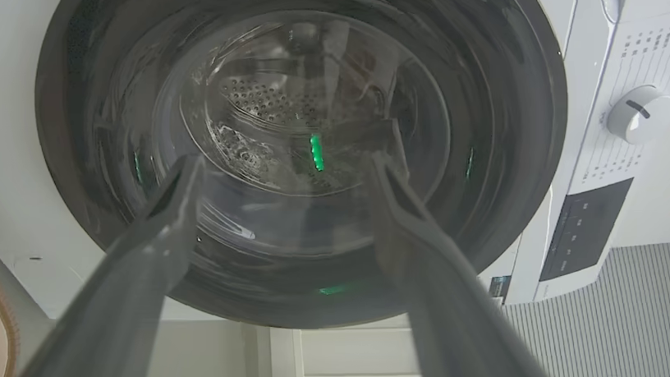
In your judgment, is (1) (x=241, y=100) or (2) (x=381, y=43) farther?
(1) (x=241, y=100)

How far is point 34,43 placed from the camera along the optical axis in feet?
1.129

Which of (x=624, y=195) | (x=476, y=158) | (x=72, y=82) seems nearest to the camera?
(x=72, y=82)

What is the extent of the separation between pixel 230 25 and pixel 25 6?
0.199m

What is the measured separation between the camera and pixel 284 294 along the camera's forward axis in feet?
1.705

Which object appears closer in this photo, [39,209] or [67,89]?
[67,89]

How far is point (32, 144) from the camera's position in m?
0.416

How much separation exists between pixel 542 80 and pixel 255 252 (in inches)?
14.36

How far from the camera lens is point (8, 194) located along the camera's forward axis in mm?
461

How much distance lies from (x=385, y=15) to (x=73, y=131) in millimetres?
312

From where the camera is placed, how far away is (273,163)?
19.05 inches

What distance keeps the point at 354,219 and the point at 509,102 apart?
0.230 meters

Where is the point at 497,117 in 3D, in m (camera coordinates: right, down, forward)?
(0.147, -0.065, 0.375)

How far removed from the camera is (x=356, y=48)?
0.365 metres

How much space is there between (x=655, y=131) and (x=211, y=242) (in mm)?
509

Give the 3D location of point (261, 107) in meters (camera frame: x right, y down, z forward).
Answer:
(-0.082, -0.090, 0.438)

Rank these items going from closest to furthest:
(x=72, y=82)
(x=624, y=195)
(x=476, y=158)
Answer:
(x=72, y=82)
(x=476, y=158)
(x=624, y=195)

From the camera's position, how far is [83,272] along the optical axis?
0.539m

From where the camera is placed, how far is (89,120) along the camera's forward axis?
1.183 feet

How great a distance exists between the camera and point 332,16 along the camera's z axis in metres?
0.327

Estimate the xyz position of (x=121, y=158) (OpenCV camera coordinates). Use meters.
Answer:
(-0.220, -0.029, 0.396)

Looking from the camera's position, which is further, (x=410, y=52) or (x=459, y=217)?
(x=459, y=217)

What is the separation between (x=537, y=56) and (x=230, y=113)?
302 mm
